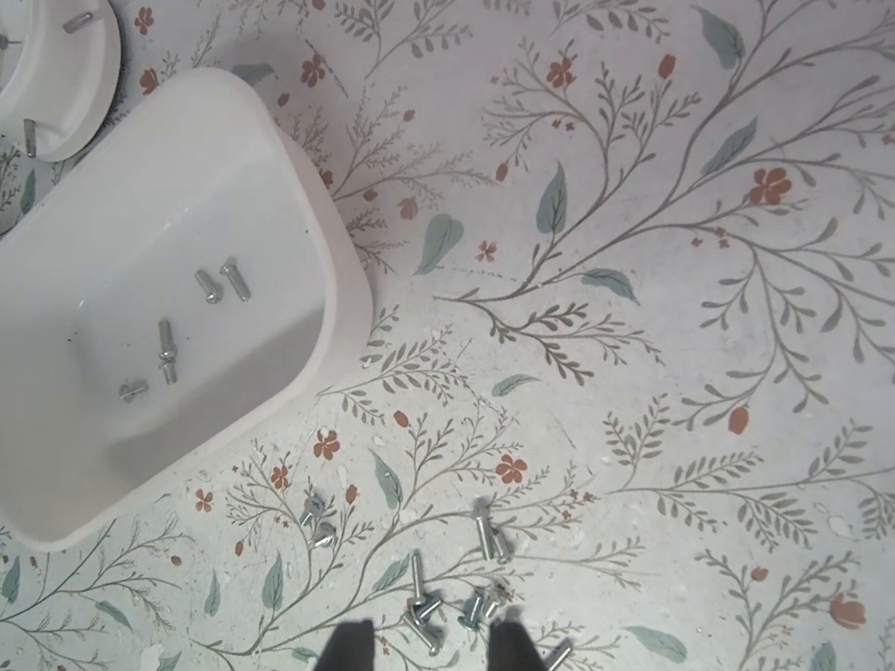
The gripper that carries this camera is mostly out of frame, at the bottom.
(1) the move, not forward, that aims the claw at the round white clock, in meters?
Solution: left 0.244m, up 0.093m
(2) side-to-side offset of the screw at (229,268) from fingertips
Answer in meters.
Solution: left 0.121m
